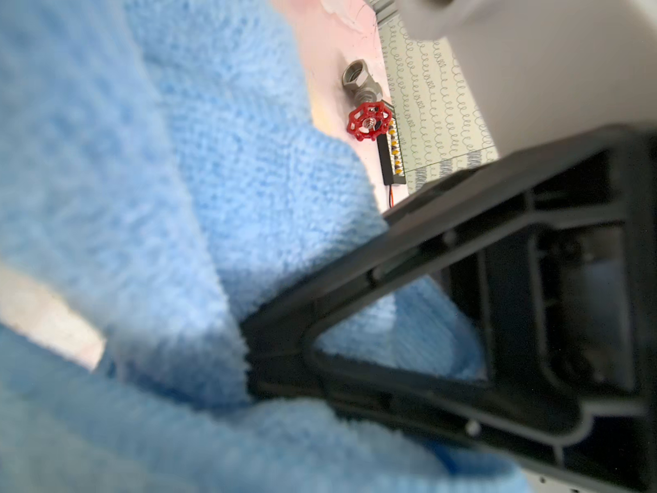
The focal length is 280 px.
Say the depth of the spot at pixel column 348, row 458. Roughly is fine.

48 mm.

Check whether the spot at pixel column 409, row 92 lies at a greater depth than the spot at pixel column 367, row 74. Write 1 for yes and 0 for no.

1

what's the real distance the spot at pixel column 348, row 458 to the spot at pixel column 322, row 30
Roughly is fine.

461 mm.

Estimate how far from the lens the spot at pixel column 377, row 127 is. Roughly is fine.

411 mm.

